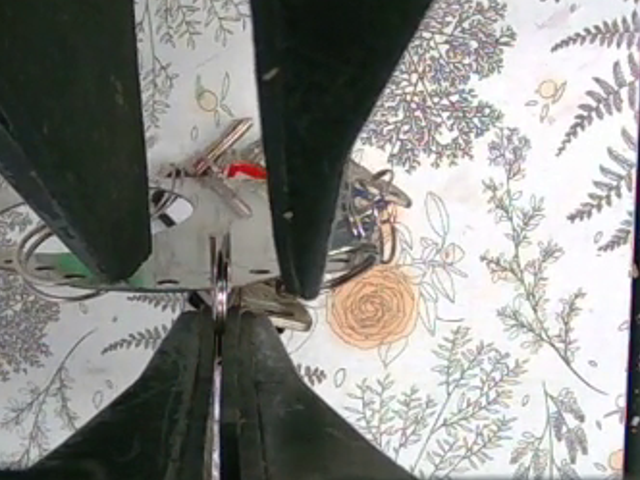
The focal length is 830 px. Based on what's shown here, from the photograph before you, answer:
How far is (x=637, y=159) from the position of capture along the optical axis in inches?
14.17

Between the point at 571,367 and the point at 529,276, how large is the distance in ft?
0.156

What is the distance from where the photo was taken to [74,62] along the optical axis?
0.330 ft

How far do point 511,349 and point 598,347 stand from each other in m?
0.038

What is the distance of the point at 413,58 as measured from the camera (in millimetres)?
342

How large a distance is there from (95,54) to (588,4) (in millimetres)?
280

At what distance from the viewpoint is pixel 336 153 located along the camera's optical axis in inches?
3.53

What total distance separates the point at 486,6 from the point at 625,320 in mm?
150

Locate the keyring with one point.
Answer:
(216, 274)

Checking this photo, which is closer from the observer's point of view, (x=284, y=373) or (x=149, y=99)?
(x=284, y=373)

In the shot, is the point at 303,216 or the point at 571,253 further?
the point at 571,253

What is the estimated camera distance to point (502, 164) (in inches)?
14.02

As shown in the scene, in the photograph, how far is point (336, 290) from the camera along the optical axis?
36.4 cm

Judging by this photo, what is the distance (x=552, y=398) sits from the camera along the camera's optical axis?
0.384 metres

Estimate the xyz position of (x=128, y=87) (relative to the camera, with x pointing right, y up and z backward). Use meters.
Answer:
(-0.029, 0.023, -0.123)

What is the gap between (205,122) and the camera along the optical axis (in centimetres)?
34.2

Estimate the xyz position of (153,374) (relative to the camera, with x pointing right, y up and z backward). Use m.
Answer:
(-0.022, -0.017, -0.106)

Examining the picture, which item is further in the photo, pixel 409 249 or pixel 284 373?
pixel 409 249
